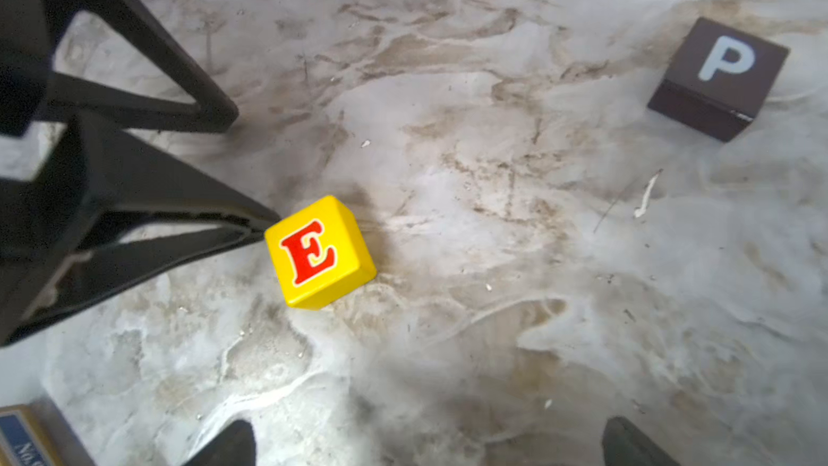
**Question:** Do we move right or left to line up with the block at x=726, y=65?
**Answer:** Right.

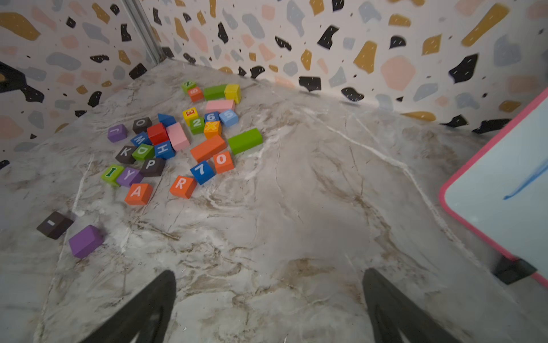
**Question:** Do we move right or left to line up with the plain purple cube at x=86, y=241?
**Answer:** Left.

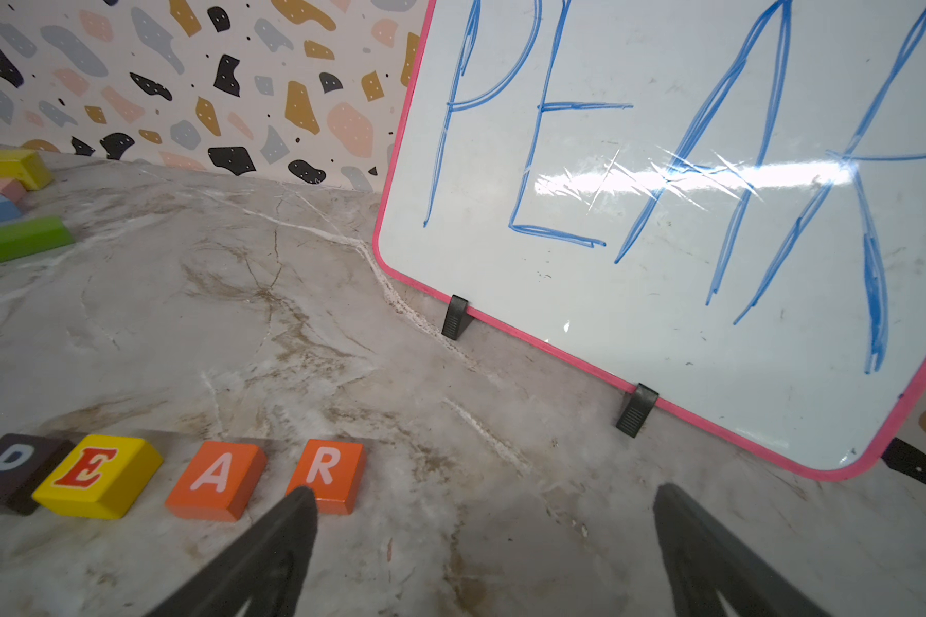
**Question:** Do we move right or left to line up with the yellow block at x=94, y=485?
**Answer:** Left.

